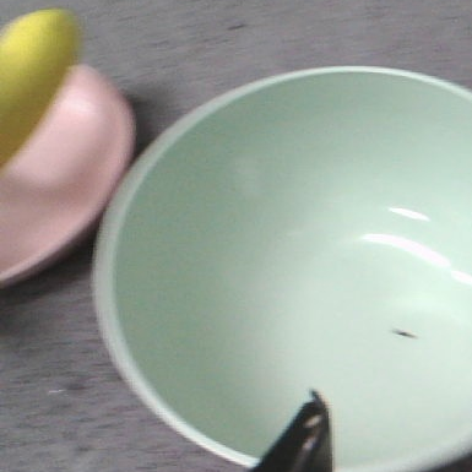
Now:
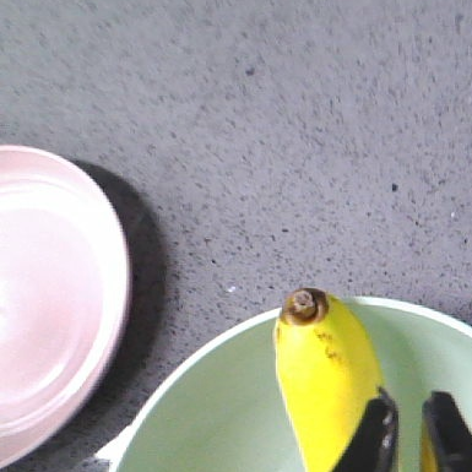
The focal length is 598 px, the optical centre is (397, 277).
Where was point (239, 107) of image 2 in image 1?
[221, 46]
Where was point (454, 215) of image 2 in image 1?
hidden
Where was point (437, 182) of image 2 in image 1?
hidden
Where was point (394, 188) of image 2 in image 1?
hidden
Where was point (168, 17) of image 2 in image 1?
out of view
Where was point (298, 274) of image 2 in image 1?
hidden
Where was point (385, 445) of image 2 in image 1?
on the gripper
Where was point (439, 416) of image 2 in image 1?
on the gripper
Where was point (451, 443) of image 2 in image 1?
on the gripper
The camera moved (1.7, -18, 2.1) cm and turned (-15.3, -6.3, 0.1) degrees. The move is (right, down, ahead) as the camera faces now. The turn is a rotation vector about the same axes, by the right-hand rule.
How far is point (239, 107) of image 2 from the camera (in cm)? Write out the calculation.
In image 1: (221, 46)
Lens distortion: small
Without the rotation = (221, 46) rotated by (15.3, 6.3, -0.1) degrees = (269, -153)
Disparity in y = -153 - 107 = -260 px
Pixels from centre = -153 - 277 = -430 px
Depth = (focal length * move down - pixels from centre * move ahead) / disparity = (598 * (-18) - (-430) * 2.1) / (-260) = (-10764 - (-903)) / (-260) = -9861 / (-260) = 37.9 cm
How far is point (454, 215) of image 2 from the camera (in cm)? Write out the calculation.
In image 1: hidden, so can't triangulate
Depth by eye ≈ 34.3 cm
